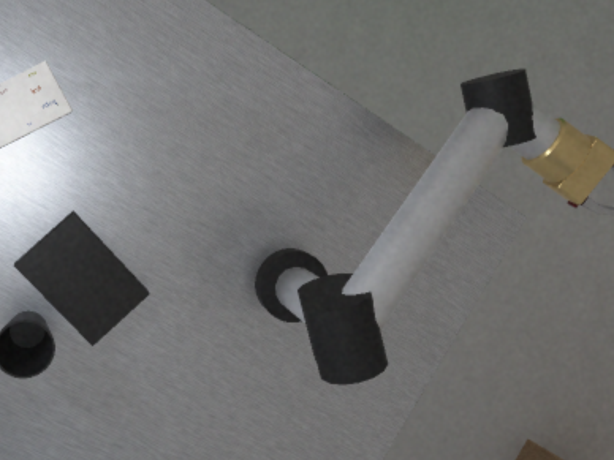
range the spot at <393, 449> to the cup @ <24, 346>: 1414 mm.
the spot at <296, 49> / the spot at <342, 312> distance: 1227 mm.
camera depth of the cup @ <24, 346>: 970 mm.
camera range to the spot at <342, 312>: 800 mm.
